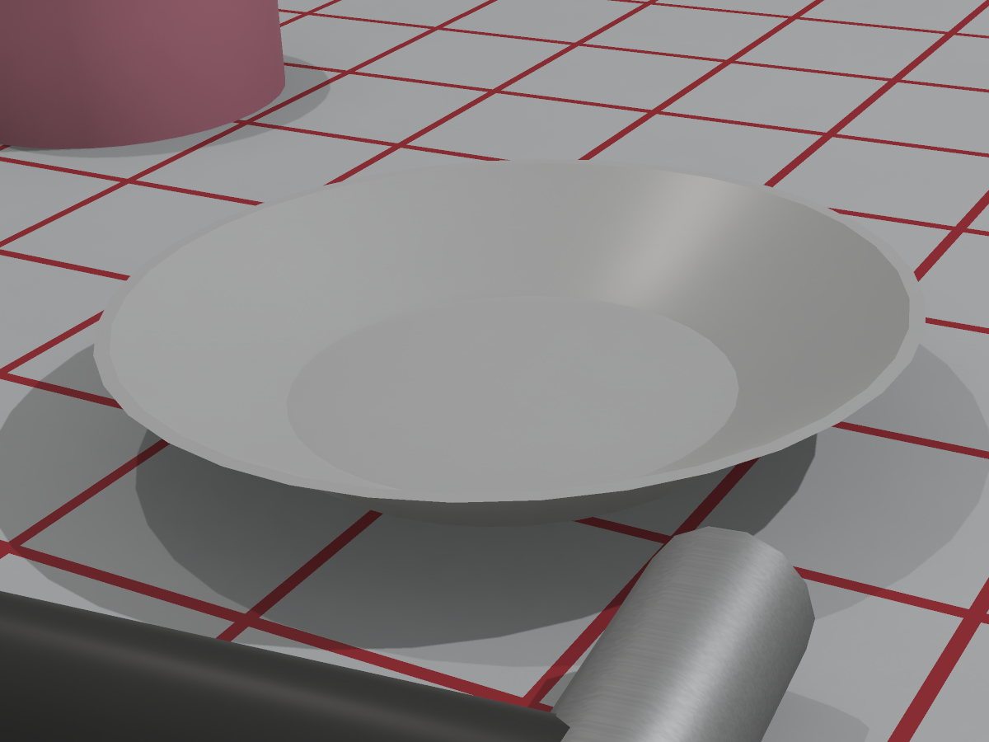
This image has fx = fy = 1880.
**Is the point at (373, 728) nearer the camera than the point at (115, 612) is?**
Yes.

**From where this photo was taken, how far away is the point at (397, 713)? Measure in cm.**
~24.6 centimetres.

**Is distance camera to the point at (741, 308) smaller than 50 centimetres?**
Yes.

**what depth is the point at (896, 320) at
Measure in cm.**
~35.7 centimetres.

**Relative to the camera, is the point at (716, 420) nearer than the point at (771, 179)?**
Yes.

**In the actual world, the point at (716, 420) is how far from the point at (771, 179)? Measure in cm.**
~14.5 centimetres.

